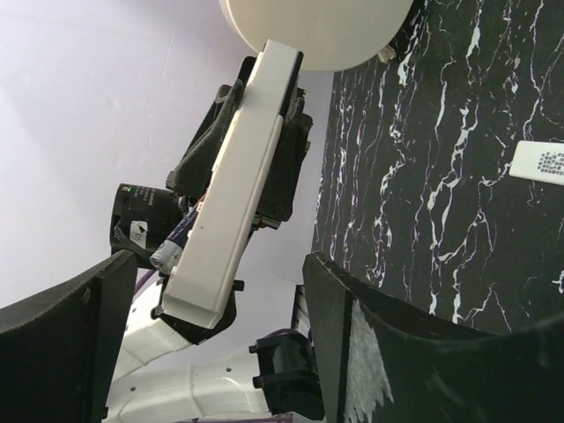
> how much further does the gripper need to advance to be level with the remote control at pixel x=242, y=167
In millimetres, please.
around 37mm
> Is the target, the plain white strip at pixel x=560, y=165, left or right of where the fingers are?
right
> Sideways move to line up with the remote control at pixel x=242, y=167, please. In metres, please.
right by 0.010m
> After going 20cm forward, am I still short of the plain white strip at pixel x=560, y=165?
no
